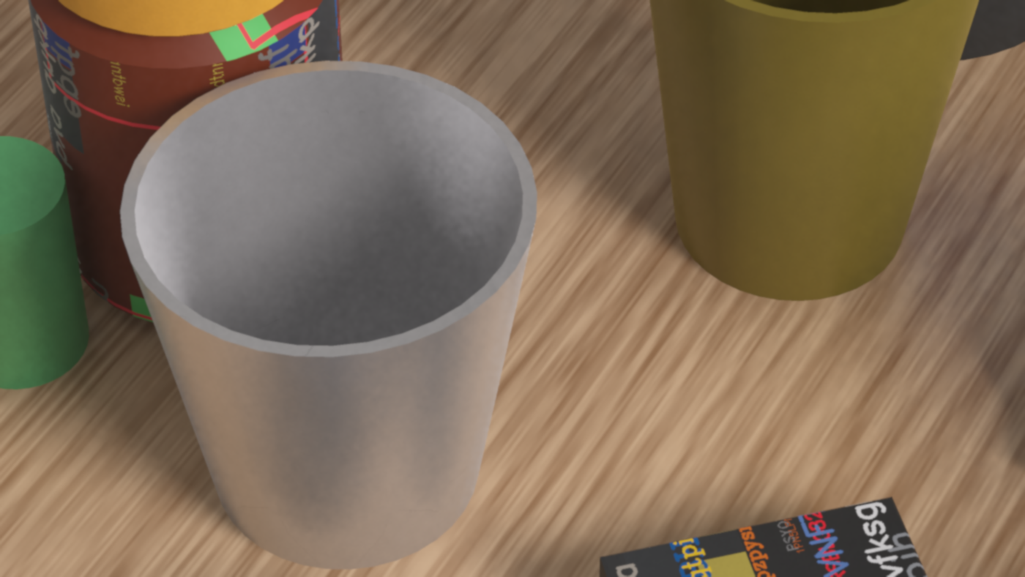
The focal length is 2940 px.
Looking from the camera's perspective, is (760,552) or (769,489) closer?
(760,552)

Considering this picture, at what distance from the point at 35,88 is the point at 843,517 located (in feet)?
0.85

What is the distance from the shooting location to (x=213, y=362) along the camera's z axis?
1.988 feet

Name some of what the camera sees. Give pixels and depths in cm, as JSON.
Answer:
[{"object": "cup", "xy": [334, 259], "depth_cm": 68.2}]

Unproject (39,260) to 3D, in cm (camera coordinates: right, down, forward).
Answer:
(-10.8, -0.6, 67.4)

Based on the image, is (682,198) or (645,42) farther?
(645,42)

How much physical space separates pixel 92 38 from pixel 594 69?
17.3 centimetres

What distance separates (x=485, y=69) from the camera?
778 millimetres

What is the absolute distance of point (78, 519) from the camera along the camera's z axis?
0.67m

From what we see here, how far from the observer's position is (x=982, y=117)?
76.5 cm

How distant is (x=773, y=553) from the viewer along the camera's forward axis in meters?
0.63

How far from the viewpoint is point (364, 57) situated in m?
0.78

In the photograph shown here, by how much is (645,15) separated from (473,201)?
0.16 m

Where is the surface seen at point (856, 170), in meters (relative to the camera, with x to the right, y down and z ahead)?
(0.080, -0.027, 0.681)

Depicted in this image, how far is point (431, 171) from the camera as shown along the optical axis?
0.66 meters

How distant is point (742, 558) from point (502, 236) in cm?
8.7

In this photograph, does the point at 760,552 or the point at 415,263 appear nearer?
the point at 760,552

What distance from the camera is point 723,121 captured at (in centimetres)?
67.5
